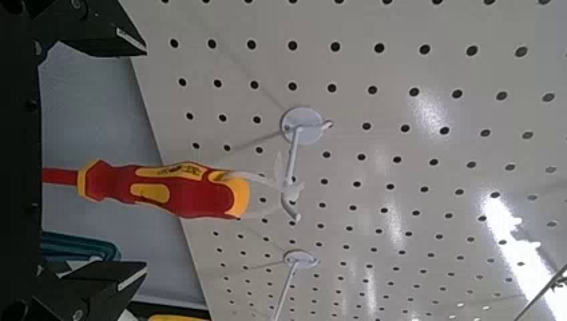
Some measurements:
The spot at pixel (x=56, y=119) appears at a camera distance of 11.9 inches.
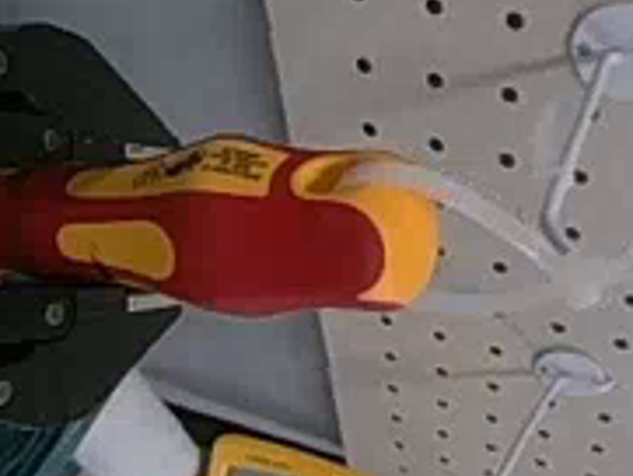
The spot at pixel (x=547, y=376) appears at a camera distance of 13.8 inches.
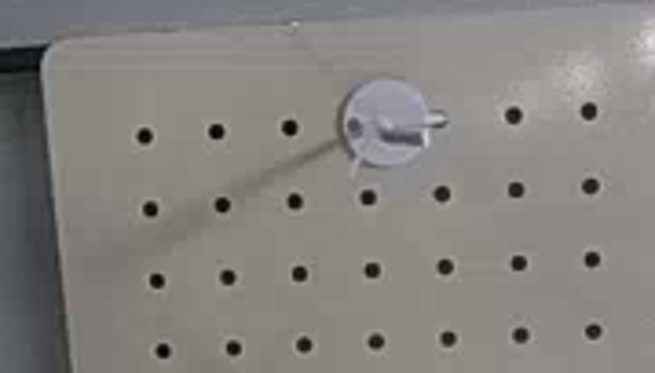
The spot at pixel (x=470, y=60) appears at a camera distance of 12.1 inches.
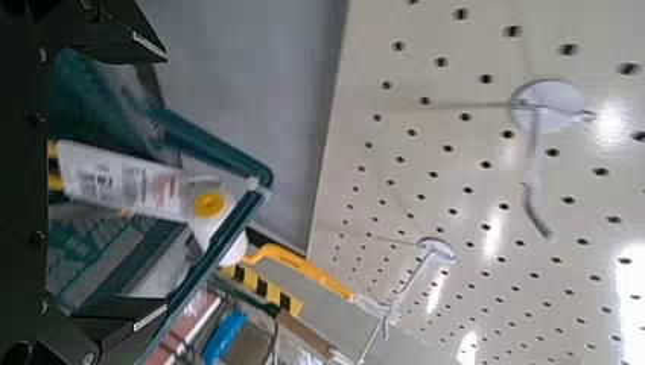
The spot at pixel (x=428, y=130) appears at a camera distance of 9.5 inches.
